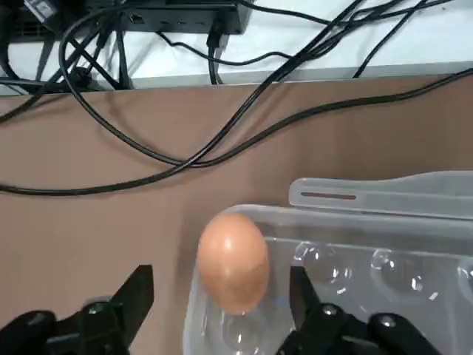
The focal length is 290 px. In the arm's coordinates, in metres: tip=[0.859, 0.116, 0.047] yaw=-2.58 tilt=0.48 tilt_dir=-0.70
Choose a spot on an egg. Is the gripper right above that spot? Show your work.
Egg: pixel (232, 253)
Going straight down, the gripper lands at: (224, 274)
Gap right in the image ≈ 0.004 m
Gap up in the image ≈ 0.012 m
Image right, in the arm's axes = (cos(yaw), sin(yaw)) = (cos(-2.58), sin(-2.58)) = (-0.846, -0.533)
Image up, in the arm's axes = (-sin(yaw), cos(yaw)) = (0.533, -0.846)
Move = gap right × image right + gap up × image up = 0.004 × (-0.846, -0.533) + 0.012 × (0.533, -0.846) = (0.003, -0.012) m
Goal = tip + move = (0.859, 0.116) + (0.003, -0.012) = (0.862, 0.104) m
Distance to move = √(0.003² + (-0.012)²) = 0.012 m
Lined up (within 0.02 m)? 0.012 < 0.02, so yes
